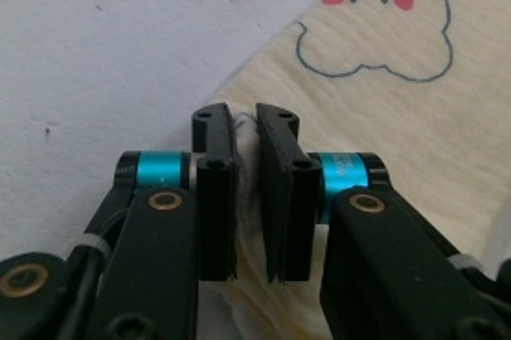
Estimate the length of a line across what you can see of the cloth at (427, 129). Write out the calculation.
Actual size ≈ 8.2 cm
Endpoints: (315, 4), (499, 209)
Size in pixels = sqrt((499 - 315)^2 + (209 - 4)^2) = 275 px
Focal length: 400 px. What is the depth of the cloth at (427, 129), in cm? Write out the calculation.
Depth = focal length * actual size / size in pixels = 400 * 8.2 / 275 = 11.9 cm
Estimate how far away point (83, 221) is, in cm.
10.4
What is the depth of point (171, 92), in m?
0.12
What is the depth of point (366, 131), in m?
0.11
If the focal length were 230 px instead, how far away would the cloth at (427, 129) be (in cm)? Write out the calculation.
Depth = focal length * actual size / size in pixels = 230 * 8.2 / 275 = 6.9 cm
